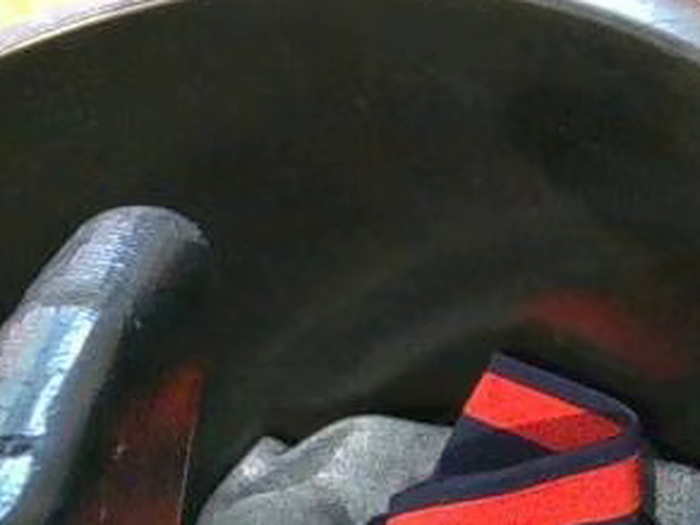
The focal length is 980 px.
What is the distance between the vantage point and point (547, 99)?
167 mm

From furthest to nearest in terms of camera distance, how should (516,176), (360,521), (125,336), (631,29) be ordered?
(360,521) > (516,176) > (631,29) > (125,336)

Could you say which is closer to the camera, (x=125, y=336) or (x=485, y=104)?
(x=125, y=336)

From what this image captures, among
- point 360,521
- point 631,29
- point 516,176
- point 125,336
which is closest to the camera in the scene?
point 125,336

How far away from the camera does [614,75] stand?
14.8 cm

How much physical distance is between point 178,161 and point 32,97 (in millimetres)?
34

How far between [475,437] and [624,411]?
3.7cm

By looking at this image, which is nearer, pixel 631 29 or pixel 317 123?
pixel 631 29

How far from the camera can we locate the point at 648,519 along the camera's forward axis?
213 millimetres

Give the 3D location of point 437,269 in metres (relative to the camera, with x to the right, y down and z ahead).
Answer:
(0.022, 0.001, 0.238)

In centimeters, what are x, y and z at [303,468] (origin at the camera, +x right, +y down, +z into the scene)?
(-1.3, 5.7, 28.2)

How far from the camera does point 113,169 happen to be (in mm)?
223

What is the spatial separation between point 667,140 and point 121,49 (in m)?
0.113

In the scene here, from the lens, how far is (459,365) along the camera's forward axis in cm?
25.4

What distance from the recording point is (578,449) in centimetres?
21.1

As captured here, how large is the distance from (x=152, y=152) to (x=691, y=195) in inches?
4.76

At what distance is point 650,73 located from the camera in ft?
0.463

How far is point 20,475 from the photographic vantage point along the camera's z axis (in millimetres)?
64

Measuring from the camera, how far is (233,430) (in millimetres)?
287

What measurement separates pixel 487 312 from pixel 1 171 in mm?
117

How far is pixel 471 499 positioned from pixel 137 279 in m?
0.146

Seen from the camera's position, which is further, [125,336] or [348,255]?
[348,255]

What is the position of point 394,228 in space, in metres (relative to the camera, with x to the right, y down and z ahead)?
(0.011, -0.008, 0.232)
